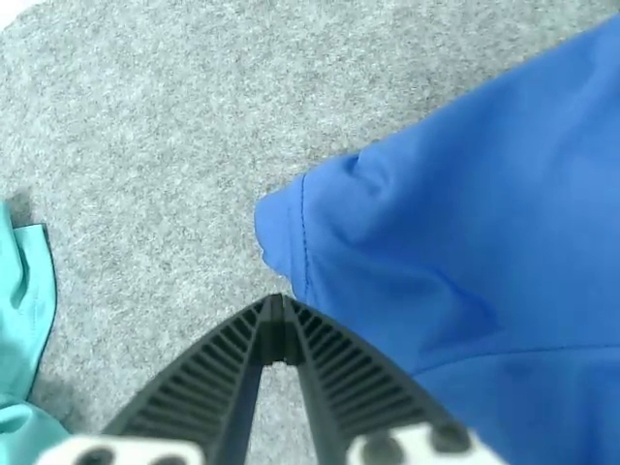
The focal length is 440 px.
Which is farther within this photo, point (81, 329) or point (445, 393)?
point (81, 329)

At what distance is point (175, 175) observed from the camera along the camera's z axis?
10.14 inches

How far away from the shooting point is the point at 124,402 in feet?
0.76

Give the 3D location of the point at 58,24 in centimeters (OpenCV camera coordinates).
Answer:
(-18.1, -15.1, 31.6)

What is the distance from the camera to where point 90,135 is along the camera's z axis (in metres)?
0.28

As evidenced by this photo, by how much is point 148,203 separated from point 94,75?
10.8 centimetres

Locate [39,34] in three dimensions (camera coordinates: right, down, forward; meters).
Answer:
(-0.197, -0.146, 0.320)

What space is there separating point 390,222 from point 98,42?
0.25 meters

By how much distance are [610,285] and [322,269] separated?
0.379ft

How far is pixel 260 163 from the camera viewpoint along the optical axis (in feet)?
0.80

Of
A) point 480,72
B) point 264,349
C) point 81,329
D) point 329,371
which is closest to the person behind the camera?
point 329,371

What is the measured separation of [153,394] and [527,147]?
172 mm

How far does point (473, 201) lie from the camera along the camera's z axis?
19.0 centimetres

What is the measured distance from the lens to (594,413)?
167 millimetres

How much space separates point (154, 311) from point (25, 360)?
8.3cm

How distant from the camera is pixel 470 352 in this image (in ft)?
0.60

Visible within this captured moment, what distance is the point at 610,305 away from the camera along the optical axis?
0.17 meters

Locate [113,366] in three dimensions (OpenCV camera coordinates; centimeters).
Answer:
(-10.5, 7.2, 23.7)

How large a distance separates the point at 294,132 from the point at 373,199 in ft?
0.26

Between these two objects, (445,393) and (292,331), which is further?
(445,393)

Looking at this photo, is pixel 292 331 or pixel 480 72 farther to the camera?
pixel 480 72

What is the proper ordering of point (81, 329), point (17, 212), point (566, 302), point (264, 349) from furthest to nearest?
point (17, 212)
point (81, 329)
point (566, 302)
point (264, 349)

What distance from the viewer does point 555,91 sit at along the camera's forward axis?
185mm
